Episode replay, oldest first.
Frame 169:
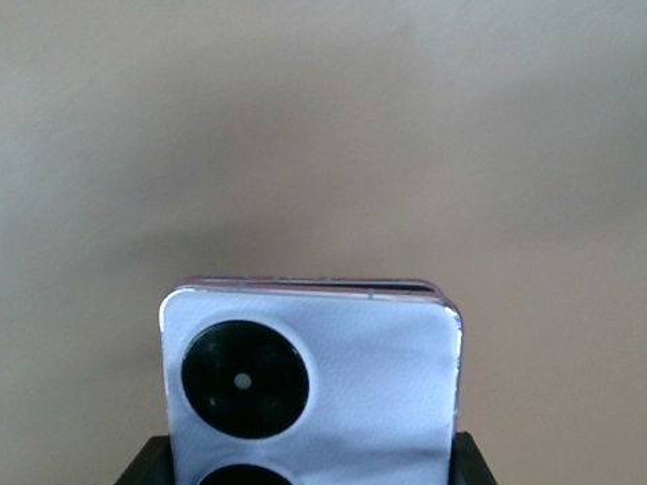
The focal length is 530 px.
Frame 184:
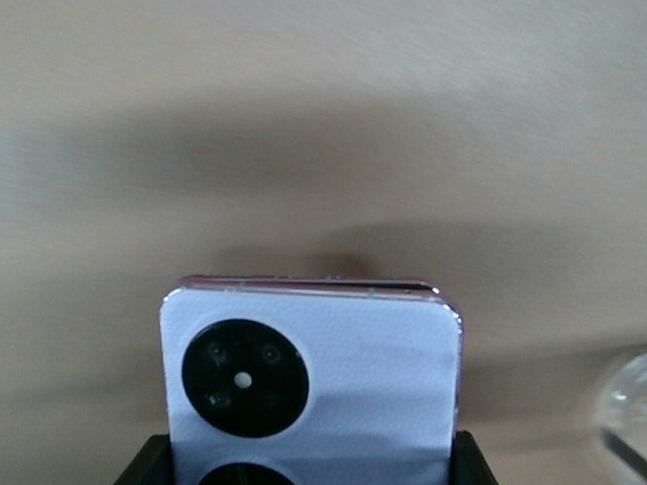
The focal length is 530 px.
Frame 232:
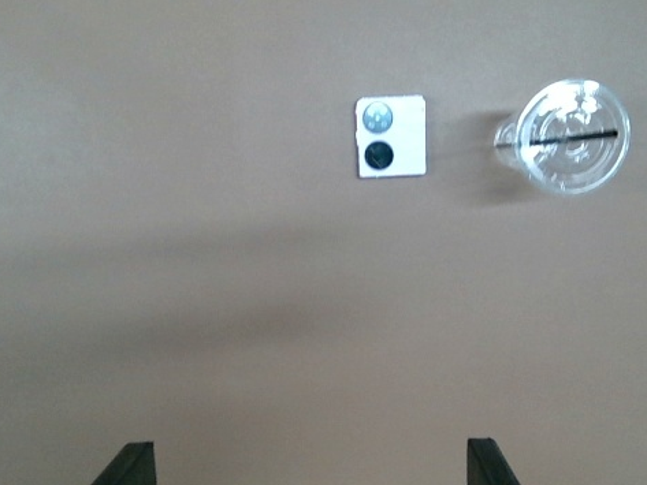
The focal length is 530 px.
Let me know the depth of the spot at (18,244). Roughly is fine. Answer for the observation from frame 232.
Roughly 25 inches.
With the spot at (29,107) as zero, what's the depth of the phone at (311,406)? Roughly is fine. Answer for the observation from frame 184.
My estimate is -2 inches.
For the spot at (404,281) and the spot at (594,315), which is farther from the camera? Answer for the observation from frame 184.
The spot at (594,315) is the more distant one.
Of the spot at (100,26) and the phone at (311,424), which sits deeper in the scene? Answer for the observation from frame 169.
Probably the spot at (100,26).
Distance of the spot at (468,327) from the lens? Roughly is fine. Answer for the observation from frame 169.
Close to 13 inches.
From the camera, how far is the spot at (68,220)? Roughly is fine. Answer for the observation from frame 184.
Close to 8 inches.
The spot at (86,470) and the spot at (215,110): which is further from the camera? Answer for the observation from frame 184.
Looks like the spot at (86,470).
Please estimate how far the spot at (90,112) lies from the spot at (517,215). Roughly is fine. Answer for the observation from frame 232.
That's roughly 20 inches.
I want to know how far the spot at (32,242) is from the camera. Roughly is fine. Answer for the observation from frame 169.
It's roughly 13 inches from the lens.
